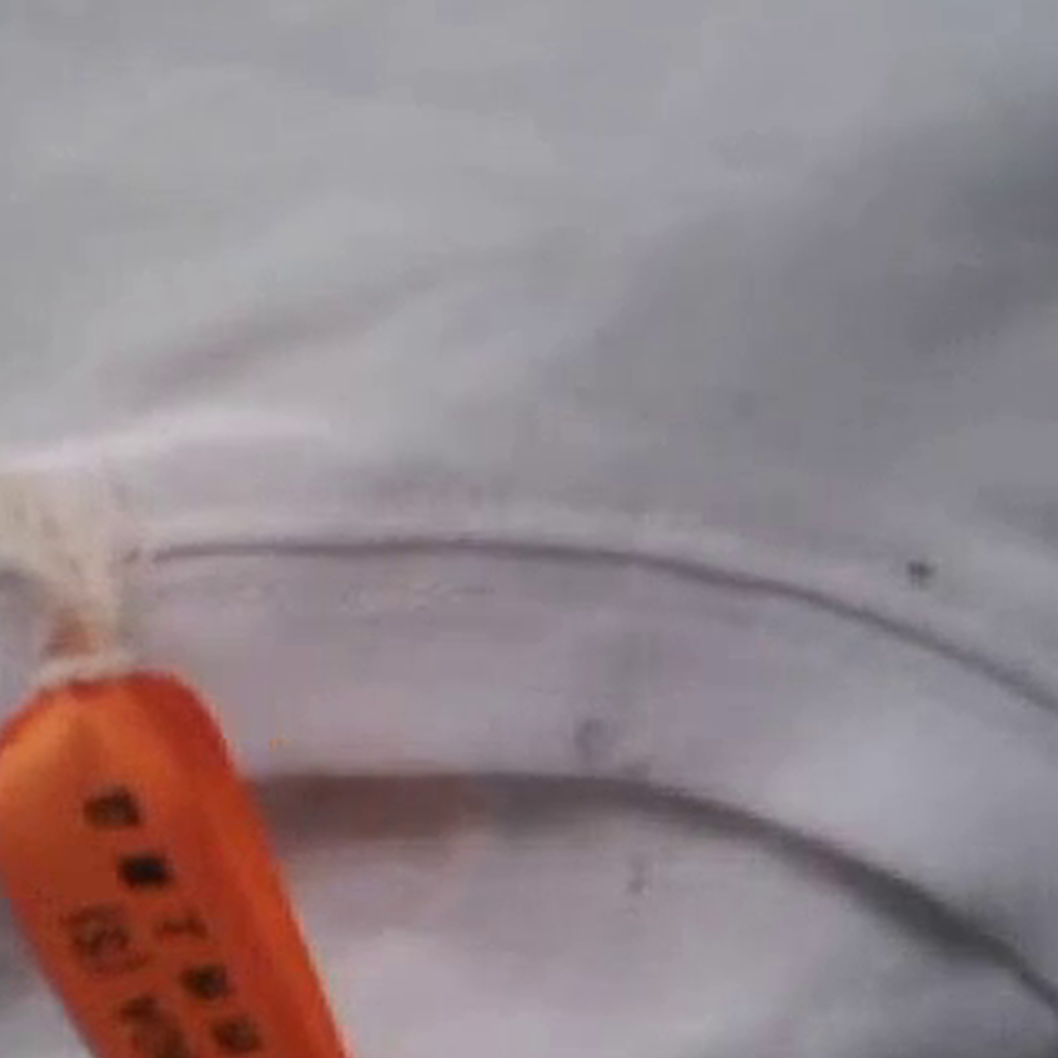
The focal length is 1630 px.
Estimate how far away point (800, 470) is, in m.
0.12
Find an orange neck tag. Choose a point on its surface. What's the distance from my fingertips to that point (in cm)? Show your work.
Where the fingertips would meet: at (453, 1047), depth ≈ 12.0 cm
Orange neck tag: at (128, 850), depth ≈ 9.8 cm
Ahead = object depth - fingertip depth = 9.8 - 12.0 = -2.2 cm
Right of the fingertips ≈ -2.0 cm
Down from the fingertips ≈ -1.8 cm
Distance = √(ahead² + right² + down²) = √((-2.2)² + (-2.0)² + (-1.8)²) = 3.5 cm
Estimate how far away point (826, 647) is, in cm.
12.1
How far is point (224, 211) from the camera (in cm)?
11.2
